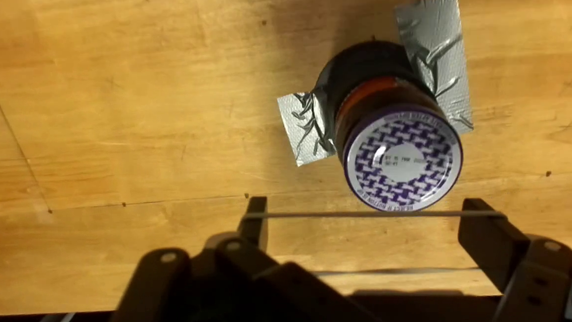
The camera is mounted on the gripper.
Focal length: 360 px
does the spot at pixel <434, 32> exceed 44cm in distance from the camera No.
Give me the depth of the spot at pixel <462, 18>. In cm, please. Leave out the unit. 28.5
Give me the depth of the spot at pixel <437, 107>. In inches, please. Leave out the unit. 7.9
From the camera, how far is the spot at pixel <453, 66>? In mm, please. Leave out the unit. 300
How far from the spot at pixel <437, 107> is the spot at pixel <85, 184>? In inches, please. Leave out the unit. 13.8
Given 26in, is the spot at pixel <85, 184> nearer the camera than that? Yes.
